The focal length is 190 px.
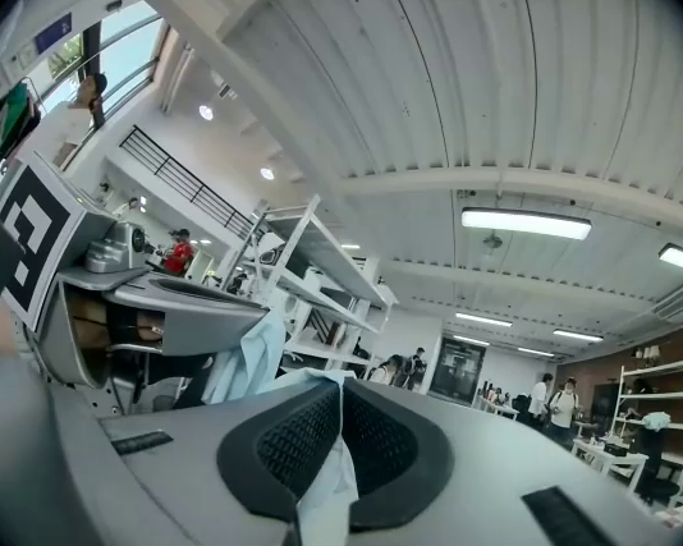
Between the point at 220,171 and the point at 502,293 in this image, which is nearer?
the point at 502,293

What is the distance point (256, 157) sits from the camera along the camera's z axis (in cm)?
644.8

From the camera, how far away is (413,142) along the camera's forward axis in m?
1.48

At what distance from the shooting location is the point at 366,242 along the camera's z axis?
3.00 m

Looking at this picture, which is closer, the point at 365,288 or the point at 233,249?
the point at 365,288

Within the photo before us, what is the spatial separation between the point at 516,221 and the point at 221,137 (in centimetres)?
813.6

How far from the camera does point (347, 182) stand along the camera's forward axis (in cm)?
218.8

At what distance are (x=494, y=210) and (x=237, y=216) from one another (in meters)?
7.58

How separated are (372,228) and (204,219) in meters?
6.03

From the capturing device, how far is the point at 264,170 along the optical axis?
6359mm

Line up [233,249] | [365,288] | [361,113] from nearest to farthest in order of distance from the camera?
[361,113]
[365,288]
[233,249]

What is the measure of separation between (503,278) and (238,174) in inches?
321.67

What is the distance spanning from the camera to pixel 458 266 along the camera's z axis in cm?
293.6

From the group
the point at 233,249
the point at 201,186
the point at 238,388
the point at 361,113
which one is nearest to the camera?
the point at 238,388

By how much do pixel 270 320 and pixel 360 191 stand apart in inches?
85.67

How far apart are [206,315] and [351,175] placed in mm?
2375

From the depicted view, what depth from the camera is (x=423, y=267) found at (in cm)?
332.0

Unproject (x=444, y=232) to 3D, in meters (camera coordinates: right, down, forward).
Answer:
(1.376, -0.556, 2.385)

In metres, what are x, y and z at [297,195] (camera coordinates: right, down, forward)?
(-1.860, -3.298, 7.768)

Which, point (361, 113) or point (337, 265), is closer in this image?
point (361, 113)

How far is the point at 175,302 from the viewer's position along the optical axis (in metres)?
0.08

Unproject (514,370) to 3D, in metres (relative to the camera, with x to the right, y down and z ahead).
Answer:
(5.137, 2.846, 4.167)

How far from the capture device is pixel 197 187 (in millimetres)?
5332
